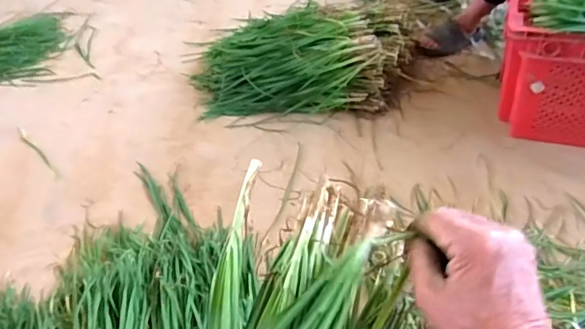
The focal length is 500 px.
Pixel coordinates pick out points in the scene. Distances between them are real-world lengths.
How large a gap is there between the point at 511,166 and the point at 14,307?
3.925 ft

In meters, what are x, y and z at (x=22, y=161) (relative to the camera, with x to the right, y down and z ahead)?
(-0.780, -0.008, 1.419)

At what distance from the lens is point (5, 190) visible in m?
1.34

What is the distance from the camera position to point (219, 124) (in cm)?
146.7

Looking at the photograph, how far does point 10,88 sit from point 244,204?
1.66 m

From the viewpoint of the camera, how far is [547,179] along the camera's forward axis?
1.23 meters

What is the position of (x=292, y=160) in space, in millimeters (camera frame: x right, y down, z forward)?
(1, -11, 1316)

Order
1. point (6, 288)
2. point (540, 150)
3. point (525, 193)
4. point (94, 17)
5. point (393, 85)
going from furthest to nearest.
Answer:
point (94, 17), point (393, 85), point (540, 150), point (525, 193), point (6, 288)

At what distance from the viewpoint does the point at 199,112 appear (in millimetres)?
1529

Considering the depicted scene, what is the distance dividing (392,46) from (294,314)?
118.5 centimetres

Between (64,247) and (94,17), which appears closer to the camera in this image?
(64,247)

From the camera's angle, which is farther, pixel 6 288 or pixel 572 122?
pixel 572 122

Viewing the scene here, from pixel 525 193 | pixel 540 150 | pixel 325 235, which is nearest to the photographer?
pixel 325 235

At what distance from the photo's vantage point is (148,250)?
3.486 feet

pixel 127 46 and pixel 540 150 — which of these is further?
pixel 127 46

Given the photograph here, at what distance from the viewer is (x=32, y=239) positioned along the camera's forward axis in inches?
46.62

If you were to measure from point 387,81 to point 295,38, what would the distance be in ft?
0.98

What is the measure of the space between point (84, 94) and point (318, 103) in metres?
0.81

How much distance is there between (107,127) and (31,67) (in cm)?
57.8

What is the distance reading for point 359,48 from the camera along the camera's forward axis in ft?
4.43

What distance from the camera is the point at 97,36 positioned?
1986 millimetres

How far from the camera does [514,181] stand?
1.22 meters

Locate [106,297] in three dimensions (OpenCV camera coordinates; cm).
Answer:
(-34.9, 24.8, 92.0)
